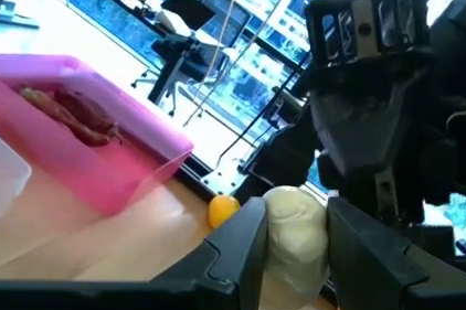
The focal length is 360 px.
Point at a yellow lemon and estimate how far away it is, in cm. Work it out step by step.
Pixel: (224, 206)
Endpoints: (208, 218), (233, 197)
Apparent size = √((233 - 208)² + (218 - 197)²) = 33 px
Actual size ≈ 4.7 cm
Distance = focal length · actual size / apparent size = 360 · 4.7 / 33 = 51.3 cm
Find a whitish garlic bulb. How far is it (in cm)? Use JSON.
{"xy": [295, 278], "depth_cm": 10.2}
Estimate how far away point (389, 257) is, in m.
0.069
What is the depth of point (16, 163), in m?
0.321
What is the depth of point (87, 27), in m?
3.509
